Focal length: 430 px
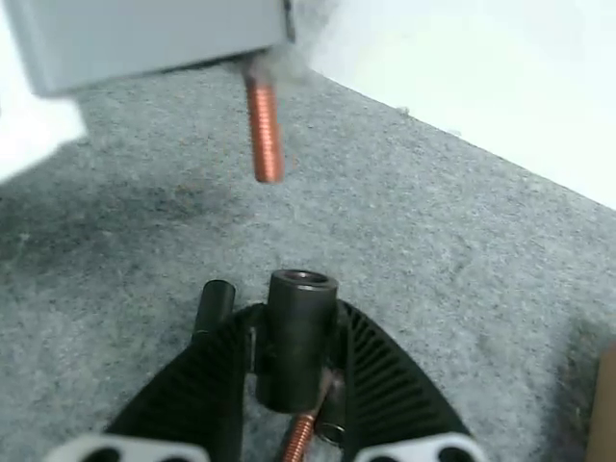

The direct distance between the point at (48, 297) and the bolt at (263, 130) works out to 172 mm.
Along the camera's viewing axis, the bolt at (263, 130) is 120 mm out.
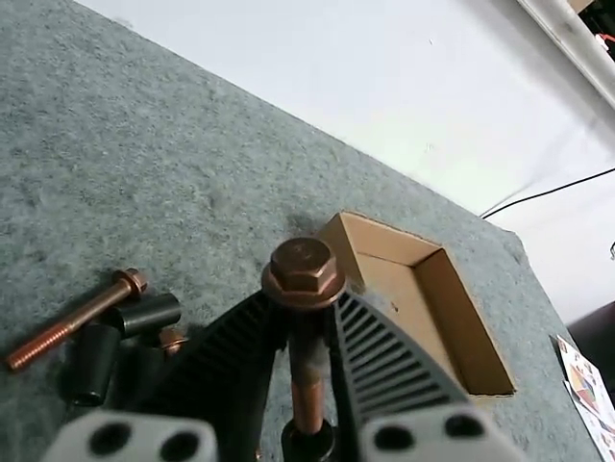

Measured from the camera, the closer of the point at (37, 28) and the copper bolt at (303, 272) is the copper bolt at (303, 272).
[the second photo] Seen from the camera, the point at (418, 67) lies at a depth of 510 mm.
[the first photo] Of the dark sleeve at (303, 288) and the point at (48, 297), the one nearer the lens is the dark sleeve at (303, 288).
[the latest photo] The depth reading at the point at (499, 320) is 487 mm.
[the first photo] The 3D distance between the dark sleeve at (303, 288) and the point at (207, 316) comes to 115 mm.
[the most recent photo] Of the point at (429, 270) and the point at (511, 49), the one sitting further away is the point at (511, 49).
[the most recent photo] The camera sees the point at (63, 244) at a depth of 225 mm.
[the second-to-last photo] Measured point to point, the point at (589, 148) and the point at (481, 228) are 141 mm apart.
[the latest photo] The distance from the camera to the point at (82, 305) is 205 mm.
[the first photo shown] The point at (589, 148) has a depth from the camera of 385 mm.
